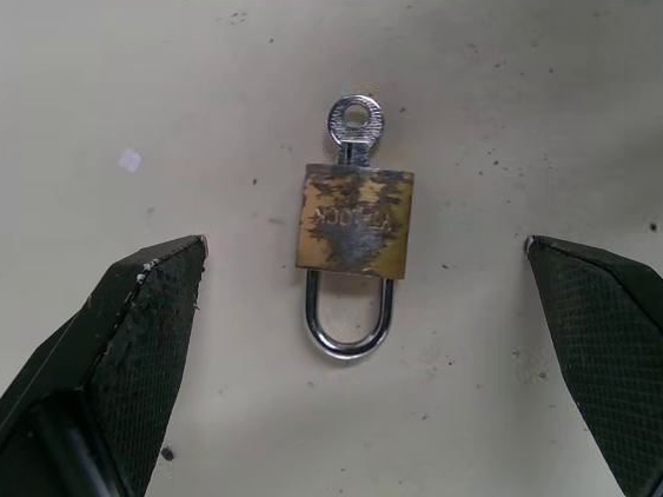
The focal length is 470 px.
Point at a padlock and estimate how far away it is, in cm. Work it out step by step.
Location: (355, 203)
Endpoints: (341, 358), (366, 97)
Apparent span = sqrt((366 - 341)^2 + (358 - 97)^2) = 262 px
Actual span: about 5.9 cm
Depth = focal length * actual span / apparent span = 470 * 5.9 / 262 = 10.6 cm
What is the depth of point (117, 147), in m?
0.114
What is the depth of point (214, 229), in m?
0.110
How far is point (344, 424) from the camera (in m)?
0.104
